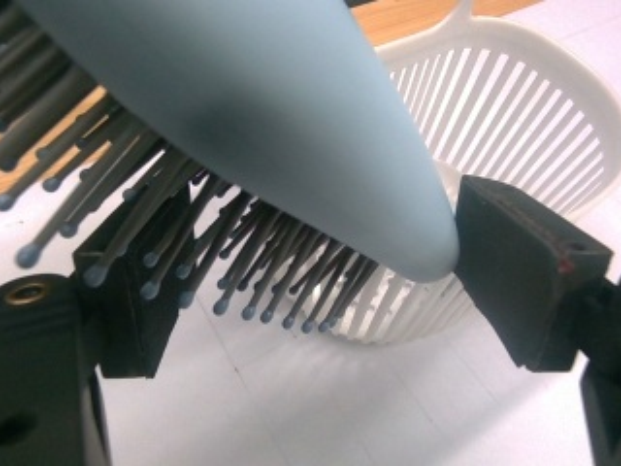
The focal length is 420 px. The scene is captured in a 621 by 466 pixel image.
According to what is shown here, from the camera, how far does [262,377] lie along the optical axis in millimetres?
185

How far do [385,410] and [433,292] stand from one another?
6.8cm

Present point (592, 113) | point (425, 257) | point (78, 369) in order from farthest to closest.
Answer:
1. point (592, 113)
2. point (425, 257)
3. point (78, 369)

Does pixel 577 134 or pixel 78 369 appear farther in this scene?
pixel 577 134

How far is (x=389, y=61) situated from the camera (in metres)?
0.174

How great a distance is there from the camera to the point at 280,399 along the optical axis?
0.591ft

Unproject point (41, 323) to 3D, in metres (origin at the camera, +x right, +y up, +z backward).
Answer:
(-0.041, -0.014, -0.063)

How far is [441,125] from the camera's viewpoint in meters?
0.222

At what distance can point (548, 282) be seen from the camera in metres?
0.078

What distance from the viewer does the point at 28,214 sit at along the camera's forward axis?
222 mm

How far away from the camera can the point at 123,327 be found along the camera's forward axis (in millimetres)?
77

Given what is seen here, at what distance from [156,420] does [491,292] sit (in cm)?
14.5

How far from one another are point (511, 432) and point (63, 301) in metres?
0.184

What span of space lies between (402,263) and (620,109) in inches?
5.27

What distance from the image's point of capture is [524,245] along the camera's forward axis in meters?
0.083

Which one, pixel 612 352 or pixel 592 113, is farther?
pixel 592 113

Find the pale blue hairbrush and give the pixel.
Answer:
(261, 117)

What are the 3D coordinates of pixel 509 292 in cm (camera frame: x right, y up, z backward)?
(4.1, -1.2, -8.8)
